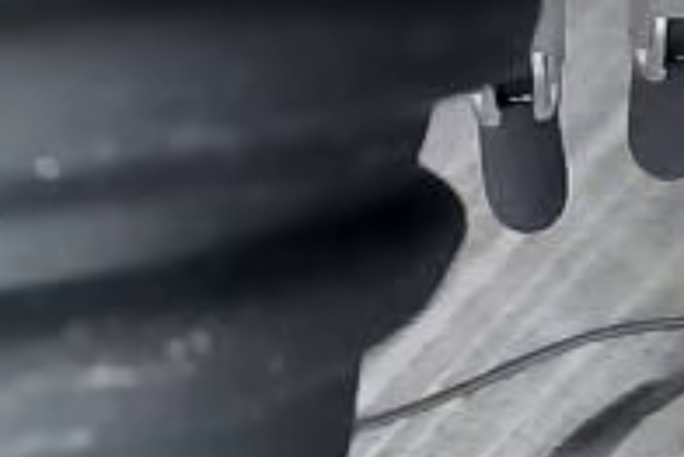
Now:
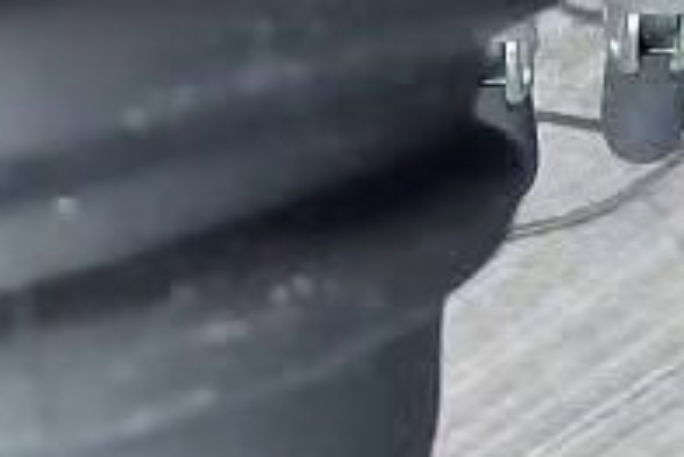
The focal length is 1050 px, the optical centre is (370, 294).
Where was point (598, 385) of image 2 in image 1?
out of view
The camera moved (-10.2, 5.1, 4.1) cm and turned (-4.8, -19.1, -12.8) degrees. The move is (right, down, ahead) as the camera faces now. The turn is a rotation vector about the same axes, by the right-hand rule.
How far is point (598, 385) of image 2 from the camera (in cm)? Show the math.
In image 1: out of view, so can't triangulate
Depth ≈ 65.0 cm
